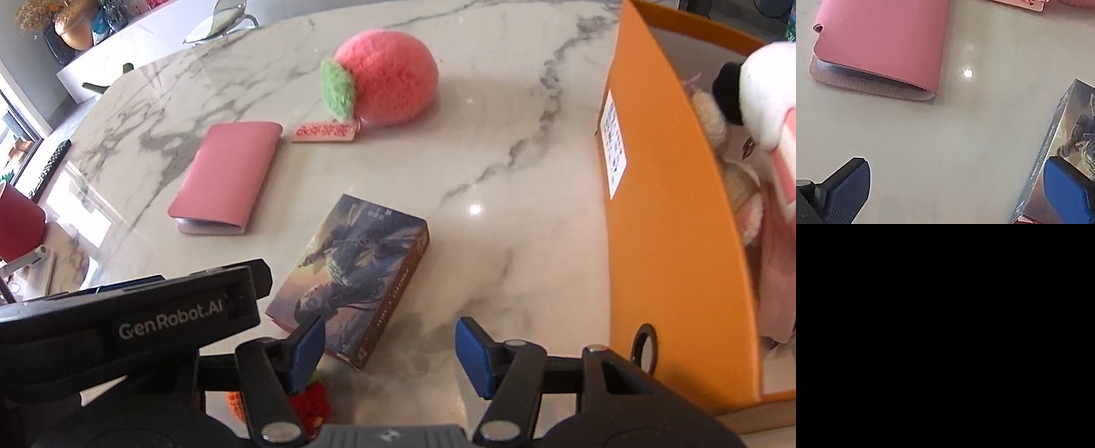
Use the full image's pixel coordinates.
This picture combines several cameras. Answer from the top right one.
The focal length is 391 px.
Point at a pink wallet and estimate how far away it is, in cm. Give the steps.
Location: (882, 28)
Endpoints: (818, 10), (946, 31)
Size in the image = √((946 - 818)² + (31 - 10)²) = 130 px
True size ≈ 7.7 cm
Depth = focal length × true size / size in the image = 391 × 7.7 / 130 = 23.2 cm
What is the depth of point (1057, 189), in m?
0.125
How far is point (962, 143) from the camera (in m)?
0.202
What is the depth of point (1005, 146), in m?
0.205
